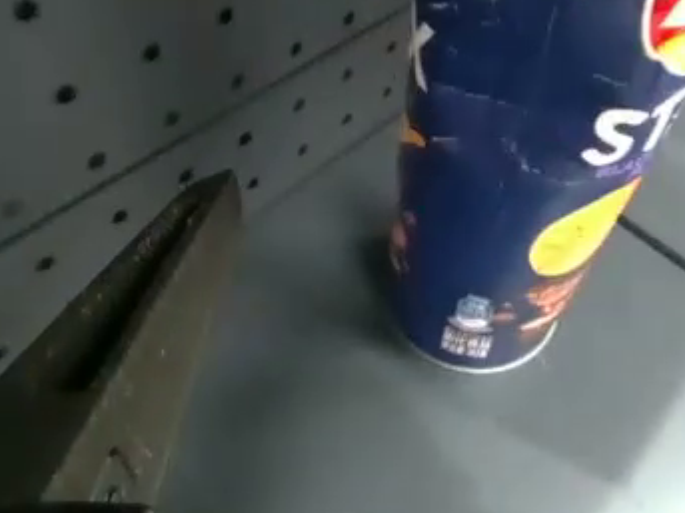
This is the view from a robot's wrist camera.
Is point 200,206 set back farther from the camera than point 472,200? (yes/no)
Answer: no
Tell me whether point 108,318 is closer to the camera than the standing chip canister seen at 532,130. (yes/no)
Answer: yes
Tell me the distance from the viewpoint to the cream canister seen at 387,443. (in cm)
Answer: can't see any cream canister
